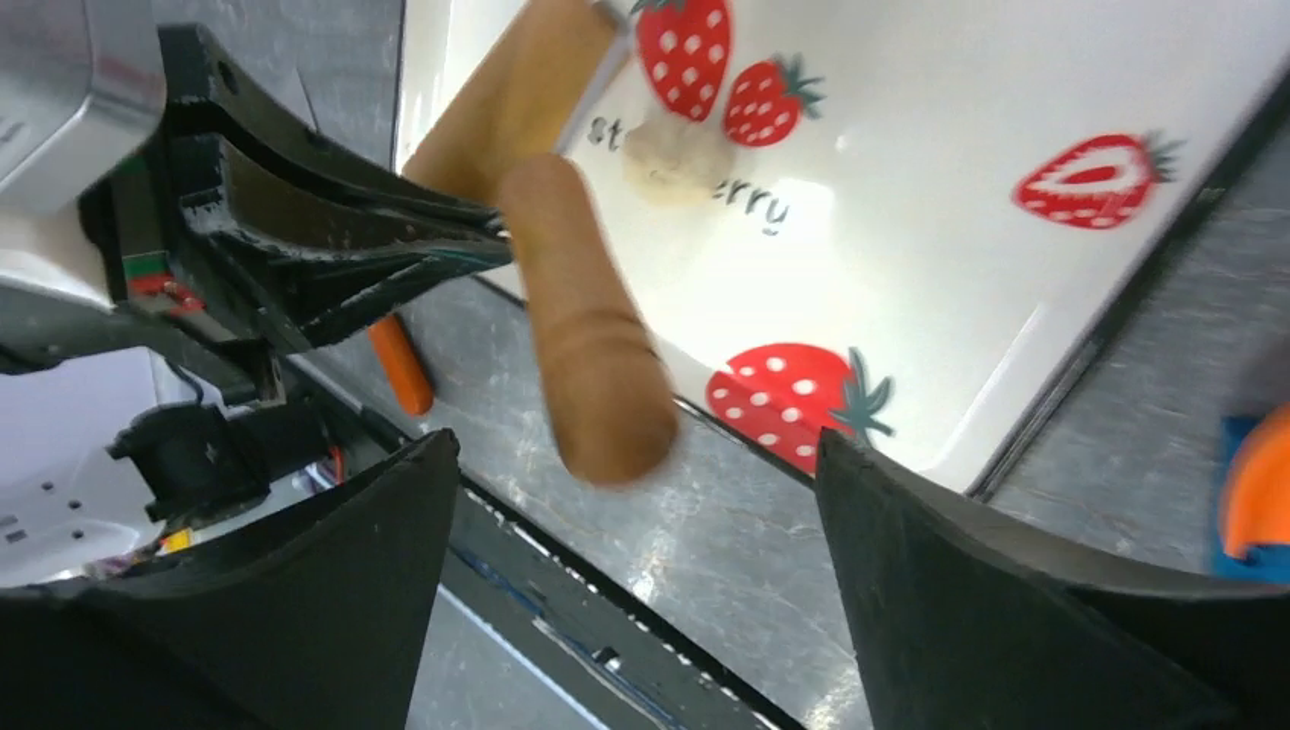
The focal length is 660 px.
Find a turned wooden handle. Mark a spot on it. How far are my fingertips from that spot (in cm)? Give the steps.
Where the fingertips would meet: at (636, 443), depth ≈ 14.9 cm
Turned wooden handle: at (606, 388), depth ≈ 13.8 cm
Forward = object depth - fingertip depth = 13.8 - 14.9 = -1.1 cm
Right of the fingertips ≈ -0.6 cm
Down from the fingertips ≈ -1.3 cm
Distance = √(forward² + right² + down²) = √((-1.1)² + (-0.6)² + (-1.3)²) = 1.8 cm
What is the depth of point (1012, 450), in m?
0.261
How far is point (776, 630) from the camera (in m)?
0.364
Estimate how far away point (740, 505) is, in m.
0.348
